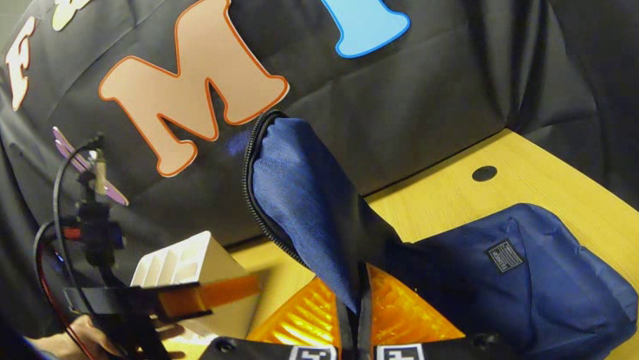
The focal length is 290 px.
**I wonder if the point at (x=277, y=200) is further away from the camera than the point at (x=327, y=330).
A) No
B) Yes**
B) Yes

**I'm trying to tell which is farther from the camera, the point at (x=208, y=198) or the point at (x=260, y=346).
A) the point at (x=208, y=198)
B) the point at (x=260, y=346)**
A) the point at (x=208, y=198)

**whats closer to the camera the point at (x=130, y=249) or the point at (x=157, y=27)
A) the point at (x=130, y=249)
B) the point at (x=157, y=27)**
B) the point at (x=157, y=27)

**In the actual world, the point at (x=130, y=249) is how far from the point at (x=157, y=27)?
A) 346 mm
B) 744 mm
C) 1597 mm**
B) 744 mm

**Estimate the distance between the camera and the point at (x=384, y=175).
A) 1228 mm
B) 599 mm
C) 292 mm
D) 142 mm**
B) 599 mm

